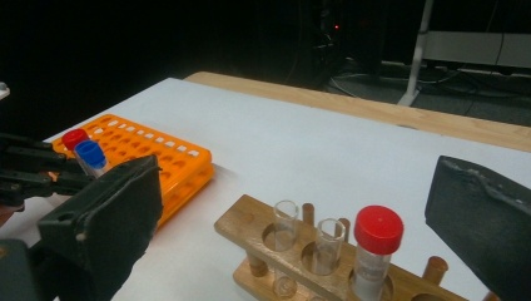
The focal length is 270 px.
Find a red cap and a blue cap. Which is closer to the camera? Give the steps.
Red cap: at (378, 227), depth ≈ 12.1 cm
Blue cap: at (87, 149), depth ≈ 22.8 cm
Compare the depths: 12.1 < 22.8
Closer: red cap
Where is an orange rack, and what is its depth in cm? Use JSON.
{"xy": [128, 141], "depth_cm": 37.9}
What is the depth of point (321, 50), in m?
1.81
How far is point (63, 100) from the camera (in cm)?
100.9
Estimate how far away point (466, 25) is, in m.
1.50
